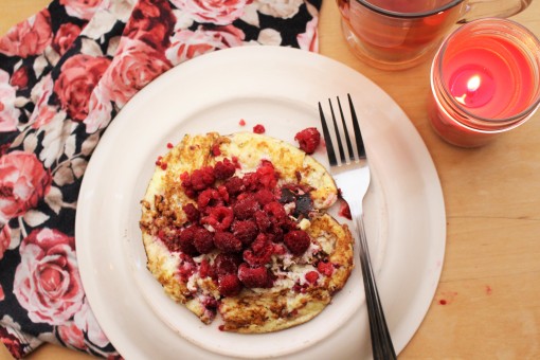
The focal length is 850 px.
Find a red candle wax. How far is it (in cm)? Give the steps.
Position in the image: (488, 77)
Opposite edges: (447, 54), (529, 100)
Span in pixels = sqrt((529 - 447)^2 + (100 - 54)^2) = 94 px
Real span: about 6.5 cm
Distance from the camera = focal length * real span / span in pixels = 850 * 6.5 / 94 = 58.8 cm
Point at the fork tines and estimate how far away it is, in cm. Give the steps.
Position in the image: (343, 135)
Opposite edges: (337, 97), (348, 162)
Span in pixels = sqrt((348 - 337)^2 + (162 - 97)^2) = 66 px
Real span: about 4.6 cm
Distance from the camera = focal length * real span / span in pixels = 850 * 4.6 / 66 = 59.2 cm
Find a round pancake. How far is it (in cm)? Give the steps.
Position in the image: (282, 262)
Opposite edges: (155, 175), (335, 291)
Span in pixels = sqrt((335 - 155)^2 + (291 - 175)^2) = 214 px
Real span: about 14.6 cm
Distance from the camera = focal length * real span / span in pixels = 850 * 14.6 / 214 = 58.0 cm
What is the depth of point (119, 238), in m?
0.60
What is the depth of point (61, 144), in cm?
61.8
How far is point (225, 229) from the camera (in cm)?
55.7
